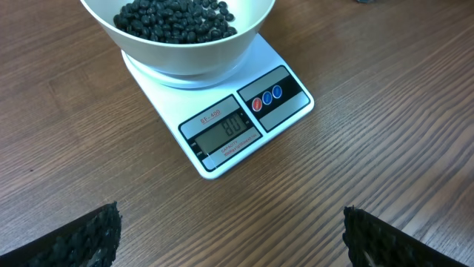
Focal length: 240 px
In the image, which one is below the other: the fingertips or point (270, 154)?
The fingertips.
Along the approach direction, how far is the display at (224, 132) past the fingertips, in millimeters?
147 millimeters.
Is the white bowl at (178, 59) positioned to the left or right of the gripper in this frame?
Left.
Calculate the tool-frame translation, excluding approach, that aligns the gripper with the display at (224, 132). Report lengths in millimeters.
Left by 13 millimeters, down by 33 millimeters.
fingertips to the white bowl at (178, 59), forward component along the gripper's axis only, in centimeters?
12.2 centimeters.
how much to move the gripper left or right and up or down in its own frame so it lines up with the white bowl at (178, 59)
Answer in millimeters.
Left by 45 millimeters, up by 42 millimeters.
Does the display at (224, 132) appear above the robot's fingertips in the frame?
Yes.
